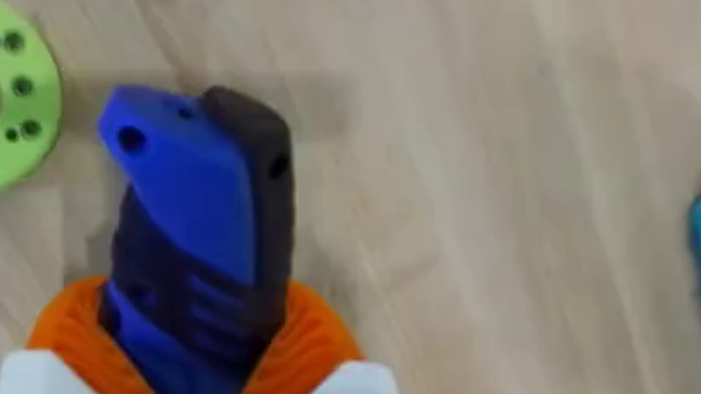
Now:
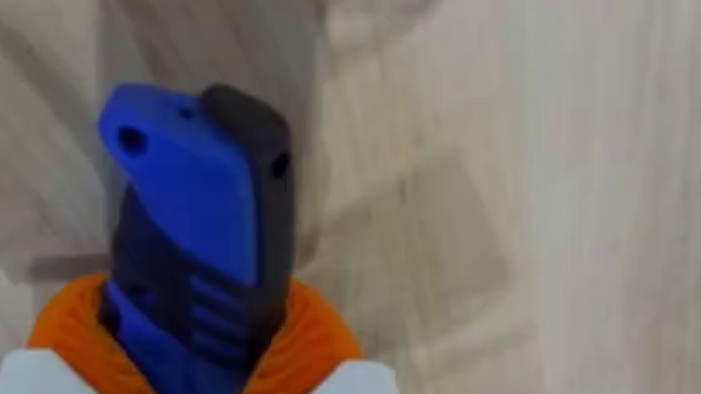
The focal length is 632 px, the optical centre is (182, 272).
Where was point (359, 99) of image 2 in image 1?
[301, 106]
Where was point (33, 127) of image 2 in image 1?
hidden
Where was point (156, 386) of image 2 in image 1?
moved
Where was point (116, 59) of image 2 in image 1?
[166, 91]
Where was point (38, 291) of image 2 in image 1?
hidden
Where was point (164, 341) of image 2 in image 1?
moved
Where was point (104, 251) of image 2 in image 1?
hidden
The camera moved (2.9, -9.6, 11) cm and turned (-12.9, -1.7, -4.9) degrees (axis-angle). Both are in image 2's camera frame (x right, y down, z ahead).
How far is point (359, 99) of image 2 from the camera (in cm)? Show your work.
In image 1: (301, 106)
Lens distortion: small
Without the rotation = (301, 106) rotated by (12.9, 1.7, 4.9) degrees = (354, -47)
Shift in y = -47 − 99 = -146 px
Pixels from centre = -47 − 272 = -319 px
Depth = (focal length × move down − pixels from centre × move ahead) ÷ shift = (632 × (-9.6) − (-319) × 11) ÷ (-146) = (-6067.2 − (-3509)) ÷ (-146) = -2558.2 ÷ (-146) = 17.5 cm
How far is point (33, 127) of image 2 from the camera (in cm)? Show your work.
In image 1: hidden, so can't triangulate
Depth ≈ 17.1 cm
